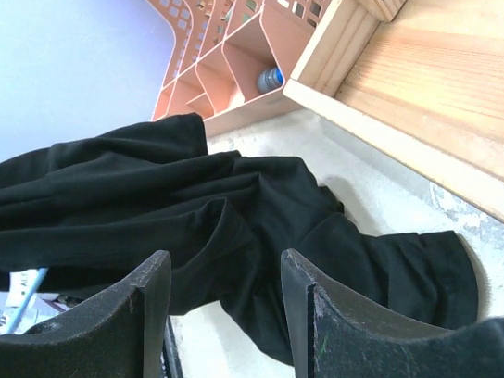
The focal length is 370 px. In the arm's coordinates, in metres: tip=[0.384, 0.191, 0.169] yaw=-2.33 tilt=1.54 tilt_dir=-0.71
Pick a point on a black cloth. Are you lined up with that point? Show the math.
Black cloth: pixel (82, 208)
Spot straight below the gripper: (440, 323)
Gap right in the picture ≈ -0.106 m
Gap up in the picture ≈ 0.071 m
Picture right, in the arm's axes = (cos(yaw), sin(yaw)) = (cos(-2.33), sin(-2.33)) = (-0.688, -0.725)
Picture up, in the arm's axes = (-sin(yaw), cos(yaw)) = (0.725, -0.688)
Move = gap right × picture right + gap up × picture up = -0.106 × (-0.688, -0.725) + 0.071 × (0.725, -0.688) = (0.124, 0.028) m
New position = tip + move = (0.384, 0.191) + (0.124, 0.028) = (0.508, 0.219) m
Length of the move = √(0.124² + 0.028²) = 0.127 m
Lined up (within 0.02 m)? 0.127 ≥ 0.02, so no
